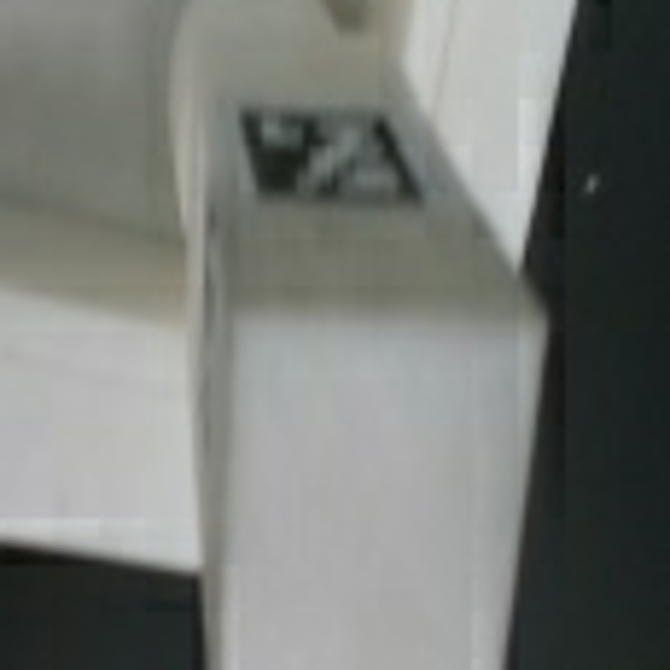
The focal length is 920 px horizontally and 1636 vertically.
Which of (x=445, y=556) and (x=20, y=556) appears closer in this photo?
(x=445, y=556)

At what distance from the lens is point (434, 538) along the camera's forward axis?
0.302 ft

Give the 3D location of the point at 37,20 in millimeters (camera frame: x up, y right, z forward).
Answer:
(32, -54, 164)

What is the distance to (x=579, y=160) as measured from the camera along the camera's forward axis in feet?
0.665

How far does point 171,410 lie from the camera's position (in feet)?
0.526

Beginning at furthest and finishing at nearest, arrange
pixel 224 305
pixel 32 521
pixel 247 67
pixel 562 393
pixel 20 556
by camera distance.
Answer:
pixel 562 393, pixel 20 556, pixel 32 521, pixel 247 67, pixel 224 305

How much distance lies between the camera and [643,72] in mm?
202

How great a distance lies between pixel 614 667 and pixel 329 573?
16.8 centimetres

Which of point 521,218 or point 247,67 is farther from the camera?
point 521,218

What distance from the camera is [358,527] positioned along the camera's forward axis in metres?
0.090

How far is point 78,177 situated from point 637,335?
126 millimetres

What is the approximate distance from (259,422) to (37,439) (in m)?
0.083

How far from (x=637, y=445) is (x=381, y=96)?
119mm

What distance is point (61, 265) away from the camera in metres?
0.159

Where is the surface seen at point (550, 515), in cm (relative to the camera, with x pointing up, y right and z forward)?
(-2.4, 5.1, 22.3)

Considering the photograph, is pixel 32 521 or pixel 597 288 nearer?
pixel 32 521

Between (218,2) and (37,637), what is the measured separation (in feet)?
0.299

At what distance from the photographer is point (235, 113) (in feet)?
0.395

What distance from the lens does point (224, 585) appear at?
8.9 centimetres

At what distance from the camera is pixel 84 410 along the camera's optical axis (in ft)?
0.513

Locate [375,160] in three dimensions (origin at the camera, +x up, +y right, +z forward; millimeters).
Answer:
(12, 5, 114)

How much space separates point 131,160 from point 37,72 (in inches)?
0.76

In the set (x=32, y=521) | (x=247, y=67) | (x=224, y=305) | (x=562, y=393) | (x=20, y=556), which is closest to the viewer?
(x=224, y=305)
